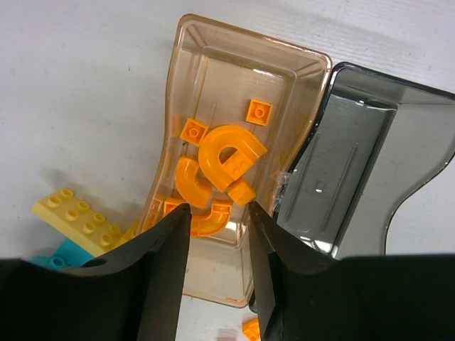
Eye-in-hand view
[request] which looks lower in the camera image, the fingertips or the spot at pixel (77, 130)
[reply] The fingertips.
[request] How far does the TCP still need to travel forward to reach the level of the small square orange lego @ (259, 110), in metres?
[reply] 0.083 m.
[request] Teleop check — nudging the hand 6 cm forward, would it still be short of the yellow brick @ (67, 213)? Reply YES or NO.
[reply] NO.
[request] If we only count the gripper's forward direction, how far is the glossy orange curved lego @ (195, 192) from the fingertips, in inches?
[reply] 1.9 in.
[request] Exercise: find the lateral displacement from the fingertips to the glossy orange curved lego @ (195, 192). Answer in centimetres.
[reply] 2.1 cm to the left.
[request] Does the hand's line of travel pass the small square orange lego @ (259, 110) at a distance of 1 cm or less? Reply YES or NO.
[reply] NO.
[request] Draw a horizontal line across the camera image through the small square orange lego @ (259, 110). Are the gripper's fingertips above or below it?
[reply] Below.
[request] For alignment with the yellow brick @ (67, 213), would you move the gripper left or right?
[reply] Left.
